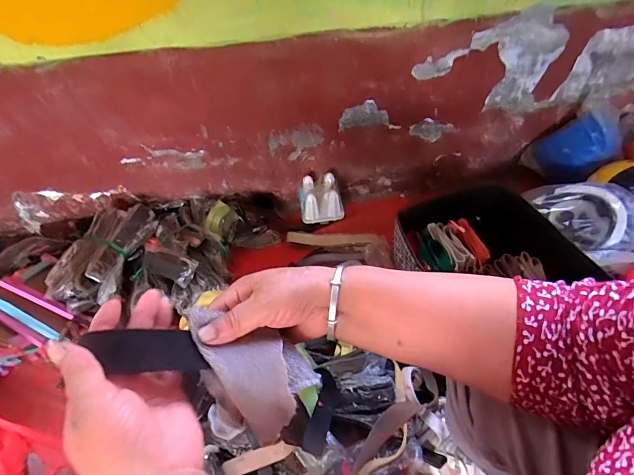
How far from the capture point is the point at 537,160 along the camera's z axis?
1.152 metres

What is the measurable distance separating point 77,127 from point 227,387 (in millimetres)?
919

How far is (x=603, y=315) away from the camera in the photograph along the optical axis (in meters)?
0.265

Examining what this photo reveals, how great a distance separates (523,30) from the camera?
90.6 cm

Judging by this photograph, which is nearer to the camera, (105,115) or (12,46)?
(12,46)

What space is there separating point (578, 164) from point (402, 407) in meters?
0.913

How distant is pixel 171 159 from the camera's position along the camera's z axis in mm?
1043

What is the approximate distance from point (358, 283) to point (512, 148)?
1051 mm

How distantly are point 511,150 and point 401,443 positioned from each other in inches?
36.23

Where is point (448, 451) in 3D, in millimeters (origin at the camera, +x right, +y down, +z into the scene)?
(226, 370, 658)

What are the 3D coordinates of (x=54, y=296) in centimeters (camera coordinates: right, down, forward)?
(-56.9, 12.8, 82.5)

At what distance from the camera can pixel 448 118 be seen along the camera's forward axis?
3.507ft

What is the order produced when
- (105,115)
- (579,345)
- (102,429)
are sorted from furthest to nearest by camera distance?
(105,115)
(579,345)
(102,429)

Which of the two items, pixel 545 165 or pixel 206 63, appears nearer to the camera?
pixel 206 63

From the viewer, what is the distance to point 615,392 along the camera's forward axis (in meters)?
0.269

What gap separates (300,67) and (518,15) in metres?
0.525

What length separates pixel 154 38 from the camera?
2.770ft

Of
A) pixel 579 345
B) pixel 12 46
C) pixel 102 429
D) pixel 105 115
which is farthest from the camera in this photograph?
pixel 105 115

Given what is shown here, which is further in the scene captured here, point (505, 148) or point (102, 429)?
point (505, 148)

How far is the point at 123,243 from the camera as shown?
96.5cm

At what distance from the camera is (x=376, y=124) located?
105.2cm

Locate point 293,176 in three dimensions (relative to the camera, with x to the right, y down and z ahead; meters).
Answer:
(-0.070, -0.185, 1.148)

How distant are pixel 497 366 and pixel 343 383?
0.391 metres
